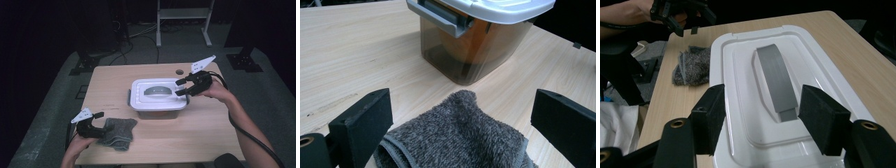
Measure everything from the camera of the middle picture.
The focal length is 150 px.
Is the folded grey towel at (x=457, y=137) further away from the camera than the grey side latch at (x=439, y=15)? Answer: No.
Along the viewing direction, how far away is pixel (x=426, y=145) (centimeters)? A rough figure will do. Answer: ~15 centimeters.
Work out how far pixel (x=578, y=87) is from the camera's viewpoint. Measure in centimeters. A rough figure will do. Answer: ~33 centimeters.
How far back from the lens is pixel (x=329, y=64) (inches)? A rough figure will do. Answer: ~9 inches.
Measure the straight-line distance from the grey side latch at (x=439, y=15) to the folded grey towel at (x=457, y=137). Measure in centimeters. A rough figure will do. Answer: ~15 centimeters.
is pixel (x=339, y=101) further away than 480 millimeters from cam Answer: No.
